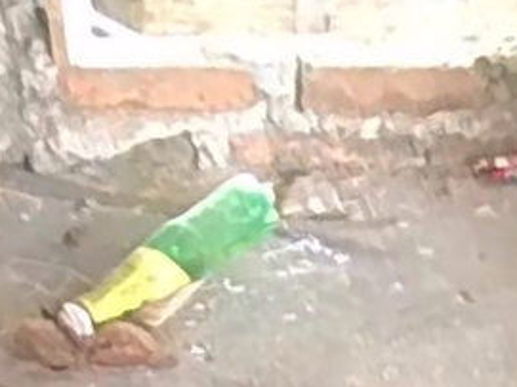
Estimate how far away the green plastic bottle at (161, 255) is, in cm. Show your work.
Opposite edges: (67, 334), (272, 186)
True span ≈ 21.8 cm
Apparent span = √((272 - 67)² + (334 - 186)²) = 253 px
Focal length ≈ 1190 px
Distance = focal length × true span / apparent span = 1190 × 21.8 / 253 = 102.5 cm
